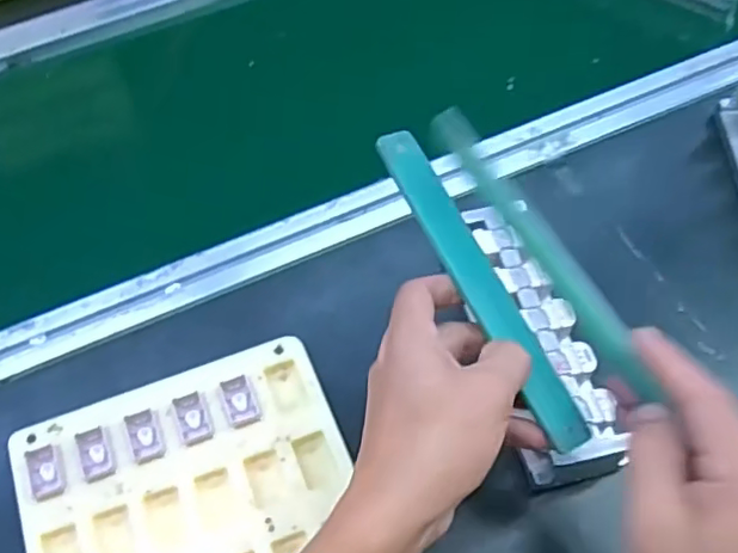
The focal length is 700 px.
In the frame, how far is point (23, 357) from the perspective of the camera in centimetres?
48.9

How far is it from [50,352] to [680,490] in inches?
16.27

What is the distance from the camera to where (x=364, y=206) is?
0.572m

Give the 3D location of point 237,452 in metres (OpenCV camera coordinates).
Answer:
(-0.084, 0.111, 0.423)

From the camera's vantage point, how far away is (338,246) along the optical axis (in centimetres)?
56.1

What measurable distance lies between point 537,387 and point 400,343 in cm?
8.0

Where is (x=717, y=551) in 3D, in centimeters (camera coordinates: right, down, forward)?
(14.0, 11.3, 28.4)

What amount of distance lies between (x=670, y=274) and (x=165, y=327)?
1.220 ft

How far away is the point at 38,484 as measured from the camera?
407mm

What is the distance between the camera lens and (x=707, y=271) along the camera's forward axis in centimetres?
53.6

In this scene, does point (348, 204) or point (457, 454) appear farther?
point (348, 204)

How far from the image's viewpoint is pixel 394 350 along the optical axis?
1.099 feet

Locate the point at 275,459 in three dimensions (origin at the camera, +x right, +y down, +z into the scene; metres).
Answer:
(-0.059, 0.115, 0.421)

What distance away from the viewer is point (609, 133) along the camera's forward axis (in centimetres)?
61.0

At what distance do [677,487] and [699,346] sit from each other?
215 millimetres

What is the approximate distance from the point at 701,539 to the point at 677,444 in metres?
0.041

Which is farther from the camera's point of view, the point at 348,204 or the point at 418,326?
the point at 348,204

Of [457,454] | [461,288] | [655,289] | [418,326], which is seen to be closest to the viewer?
[457,454]

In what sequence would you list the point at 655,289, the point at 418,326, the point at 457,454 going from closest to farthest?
the point at 457,454 < the point at 418,326 < the point at 655,289

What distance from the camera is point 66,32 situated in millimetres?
694

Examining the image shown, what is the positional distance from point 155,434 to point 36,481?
77 millimetres

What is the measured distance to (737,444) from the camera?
0.293 meters

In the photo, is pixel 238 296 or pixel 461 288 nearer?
pixel 461 288
